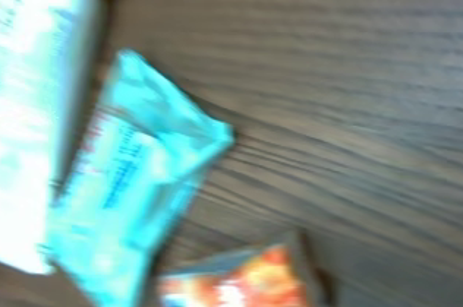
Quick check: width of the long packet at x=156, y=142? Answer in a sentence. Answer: The true width of the long packet at x=156, y=142 is 6.4 cm.
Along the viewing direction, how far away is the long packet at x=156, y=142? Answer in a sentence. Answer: The camera is separated from the long packet at x=156, y=142 by 24.2 cm.
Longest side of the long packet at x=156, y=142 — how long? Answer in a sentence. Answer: The longest measurement of the long packet at x=156, y=142 is around 12.5 cm.
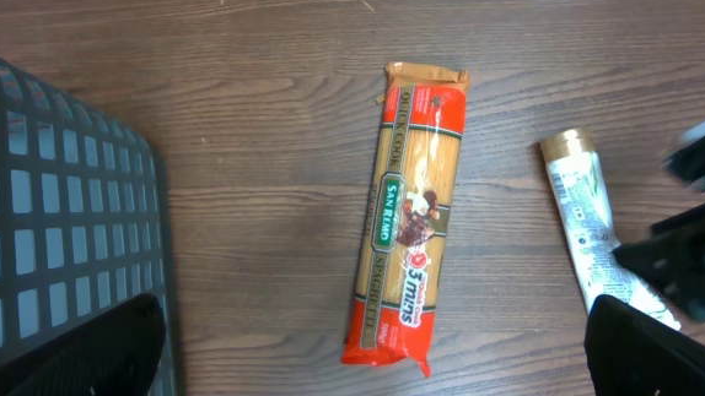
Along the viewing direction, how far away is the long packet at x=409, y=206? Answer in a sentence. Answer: The camera is separated from the long packet at x=409, y=206 by 40.1 cm.
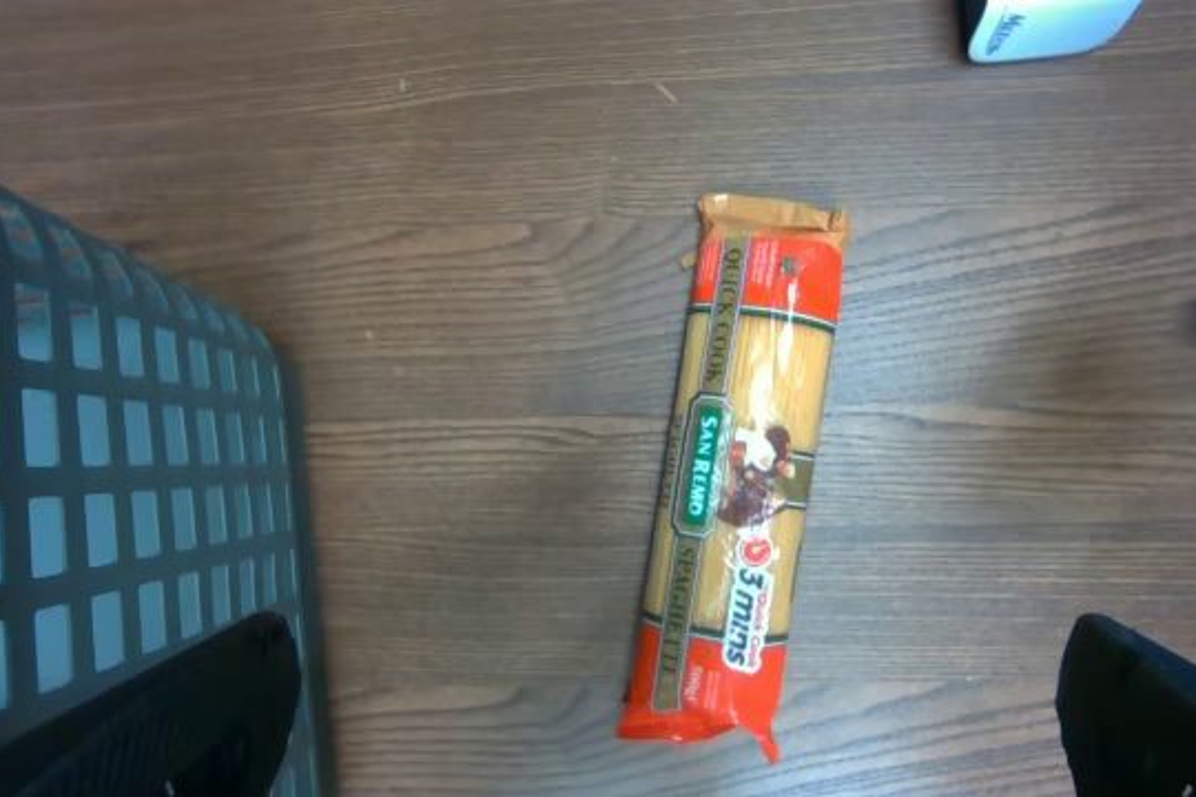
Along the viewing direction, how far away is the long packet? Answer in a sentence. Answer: The camera is separated from the long packet by 40.1 cm.
